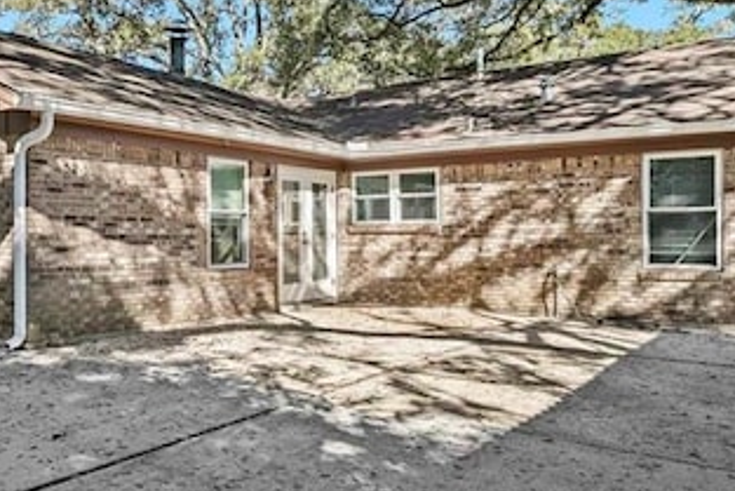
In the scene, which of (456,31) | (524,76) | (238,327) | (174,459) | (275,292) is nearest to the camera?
(174,459)

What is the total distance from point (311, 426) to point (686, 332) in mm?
6461

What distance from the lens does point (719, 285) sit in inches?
395

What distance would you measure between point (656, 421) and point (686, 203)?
574 cm

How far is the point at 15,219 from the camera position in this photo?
7236 mm

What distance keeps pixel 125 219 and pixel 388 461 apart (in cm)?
554

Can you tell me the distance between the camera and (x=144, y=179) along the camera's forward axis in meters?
8.65

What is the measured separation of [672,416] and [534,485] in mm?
1967

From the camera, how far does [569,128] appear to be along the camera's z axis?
10533 mm

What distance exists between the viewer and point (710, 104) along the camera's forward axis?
1023 cm

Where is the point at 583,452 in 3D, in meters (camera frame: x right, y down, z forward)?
(1.21, 1.20, 4.42)

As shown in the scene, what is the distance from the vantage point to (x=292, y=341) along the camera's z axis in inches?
324

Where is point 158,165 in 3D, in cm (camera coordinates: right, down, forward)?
(-269, -102, 887)

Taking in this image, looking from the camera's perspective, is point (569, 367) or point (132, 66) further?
point (132, 66)

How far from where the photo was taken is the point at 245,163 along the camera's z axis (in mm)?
10329

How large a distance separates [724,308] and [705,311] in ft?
0.68

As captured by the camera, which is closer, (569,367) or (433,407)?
(433,407)

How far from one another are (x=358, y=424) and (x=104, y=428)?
166cm

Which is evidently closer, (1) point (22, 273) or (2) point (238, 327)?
(1) point (22, 273)

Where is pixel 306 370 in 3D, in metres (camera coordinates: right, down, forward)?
(-0.59, 1.14, 6.56)

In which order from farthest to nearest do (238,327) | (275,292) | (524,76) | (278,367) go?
(524,76)
(275,292)
(238,327)
(278,367)

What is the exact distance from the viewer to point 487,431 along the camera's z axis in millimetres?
4789

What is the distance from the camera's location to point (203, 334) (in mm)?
8549
